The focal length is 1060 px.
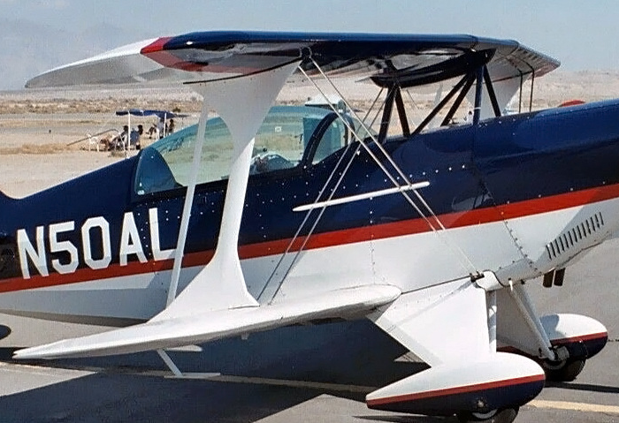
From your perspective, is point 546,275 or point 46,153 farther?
point 46,153

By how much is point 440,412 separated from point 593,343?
2.16 m

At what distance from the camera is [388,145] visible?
26.5 ft

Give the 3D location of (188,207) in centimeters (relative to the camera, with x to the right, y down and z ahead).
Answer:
(-93, -3, 816)

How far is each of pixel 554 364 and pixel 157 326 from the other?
128 inches

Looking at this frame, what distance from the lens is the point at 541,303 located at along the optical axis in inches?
465

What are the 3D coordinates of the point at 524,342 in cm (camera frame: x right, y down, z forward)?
(172, 105, 852)

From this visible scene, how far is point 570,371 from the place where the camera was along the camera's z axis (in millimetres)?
8472

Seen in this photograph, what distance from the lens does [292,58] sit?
7.64m

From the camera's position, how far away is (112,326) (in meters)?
9.13

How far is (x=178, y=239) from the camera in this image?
8.35m

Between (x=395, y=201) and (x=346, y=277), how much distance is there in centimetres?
68

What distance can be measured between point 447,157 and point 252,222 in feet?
5.22

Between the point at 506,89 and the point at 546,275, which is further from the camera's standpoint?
the point at 506,89

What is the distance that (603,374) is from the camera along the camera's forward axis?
8676 mm

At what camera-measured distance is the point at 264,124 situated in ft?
27.5

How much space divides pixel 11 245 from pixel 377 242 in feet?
11.2

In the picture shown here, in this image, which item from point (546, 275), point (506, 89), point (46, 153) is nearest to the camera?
point (546, 275)

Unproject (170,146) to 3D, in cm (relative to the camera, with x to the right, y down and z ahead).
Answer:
(-114, -53, 870)

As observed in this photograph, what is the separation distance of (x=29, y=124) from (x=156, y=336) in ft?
202

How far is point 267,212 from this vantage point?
820cm

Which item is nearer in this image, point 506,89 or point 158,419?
point 158,419

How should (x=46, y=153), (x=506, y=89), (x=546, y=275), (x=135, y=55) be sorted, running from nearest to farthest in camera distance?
(x=135, y=55) → (x=546, y=275) → (x=506, y=89) → (x=46, y=153)
